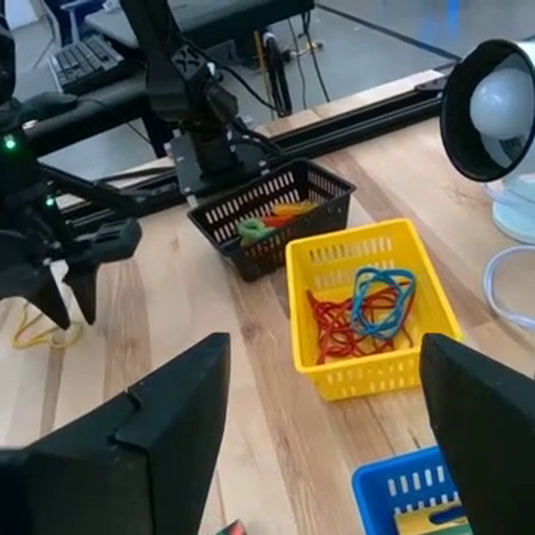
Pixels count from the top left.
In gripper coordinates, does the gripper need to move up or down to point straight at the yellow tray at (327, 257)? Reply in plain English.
For pointing at the yellow tray at (327, 257), the required vertical shift in the end effector's frame is down.
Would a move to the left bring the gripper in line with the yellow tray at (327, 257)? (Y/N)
N
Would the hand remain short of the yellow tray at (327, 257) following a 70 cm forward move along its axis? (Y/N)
N
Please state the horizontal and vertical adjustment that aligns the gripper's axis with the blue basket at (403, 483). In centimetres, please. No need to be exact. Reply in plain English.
Go 6 cm to the right and 15 cm down.
